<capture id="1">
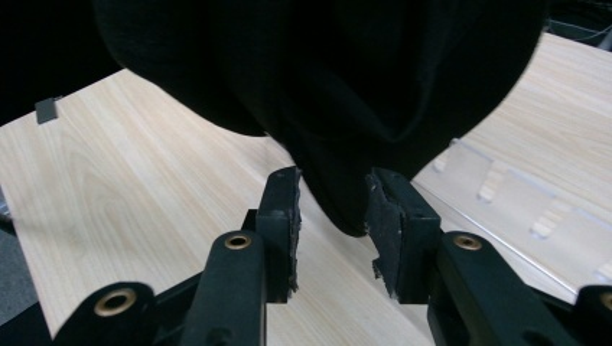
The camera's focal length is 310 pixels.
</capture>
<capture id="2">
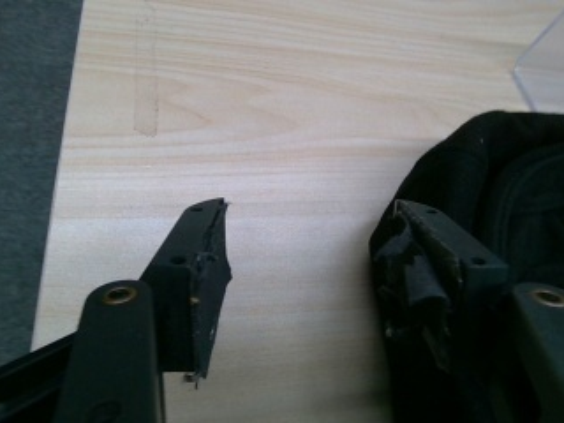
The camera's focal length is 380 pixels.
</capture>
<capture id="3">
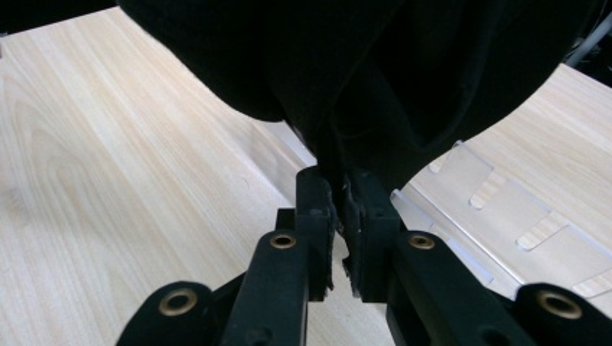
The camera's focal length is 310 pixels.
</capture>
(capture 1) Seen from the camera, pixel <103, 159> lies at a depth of 32.1 centimeters.
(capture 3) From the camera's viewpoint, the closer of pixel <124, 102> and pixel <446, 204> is pixel <446, 204>.
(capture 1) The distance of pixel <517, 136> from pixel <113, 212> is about 38.3 centimeters.
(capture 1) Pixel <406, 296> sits 7.7 centimeters from the camera.
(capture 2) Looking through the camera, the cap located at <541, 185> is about 15.6 centimeters away.
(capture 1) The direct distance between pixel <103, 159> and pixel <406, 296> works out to 34.0 centimeters.
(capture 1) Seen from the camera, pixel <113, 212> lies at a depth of 27.9 centimeters.
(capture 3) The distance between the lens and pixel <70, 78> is 30.2 centimeters.
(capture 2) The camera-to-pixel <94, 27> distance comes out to 18.7 centimeters.
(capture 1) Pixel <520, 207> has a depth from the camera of 20.6 centimeters.
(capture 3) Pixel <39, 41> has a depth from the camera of 32.9 centimeters.
